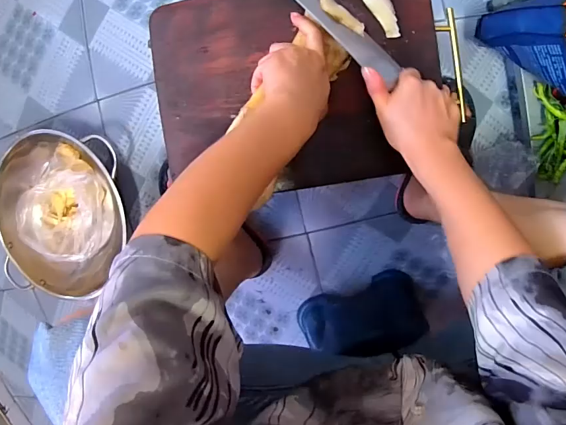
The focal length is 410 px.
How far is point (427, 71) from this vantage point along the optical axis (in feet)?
1.472

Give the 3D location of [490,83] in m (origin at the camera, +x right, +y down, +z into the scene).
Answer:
(0.349, -0.218, 0.604)

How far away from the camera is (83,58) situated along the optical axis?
62.5 centimetres

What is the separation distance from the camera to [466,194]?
0.345m

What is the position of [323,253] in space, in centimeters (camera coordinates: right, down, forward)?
(6.9, 7.0, 70.0)

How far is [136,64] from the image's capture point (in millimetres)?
622

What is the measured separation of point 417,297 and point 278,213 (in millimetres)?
303

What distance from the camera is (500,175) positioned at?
0.593 meters

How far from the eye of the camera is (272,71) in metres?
0.394

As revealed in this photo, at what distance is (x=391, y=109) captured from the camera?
16.32 inches

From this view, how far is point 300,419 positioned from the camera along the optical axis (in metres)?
0.274

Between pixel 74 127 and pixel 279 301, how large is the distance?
1.603ft

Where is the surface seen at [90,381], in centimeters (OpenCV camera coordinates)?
(-11.1, 9.6, 19.8)

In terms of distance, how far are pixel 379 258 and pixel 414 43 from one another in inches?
14.97

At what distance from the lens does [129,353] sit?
21.3cm
